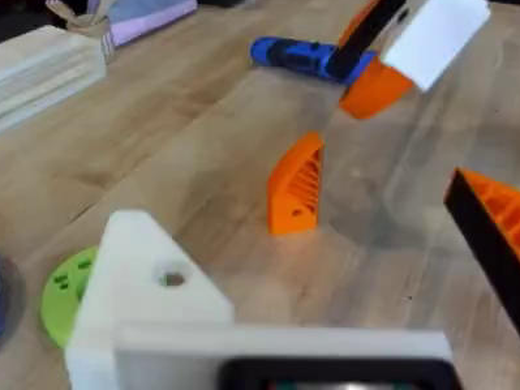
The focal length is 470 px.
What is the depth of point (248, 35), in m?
0.747
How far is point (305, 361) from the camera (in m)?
0.080
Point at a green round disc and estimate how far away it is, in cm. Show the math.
Position in the image: (65, 287)
Endpoints: (49, 334), (76, 253)
Size in the image = √((76 − 49)² + (334 − 253)²) = 85 px
Actual size ≈ 6.3 cm
Depth = focal length × actual size ÷ size in the image = 470 × 6.3 ÷ 85 = 34.8 cm
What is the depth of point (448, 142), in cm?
49.7
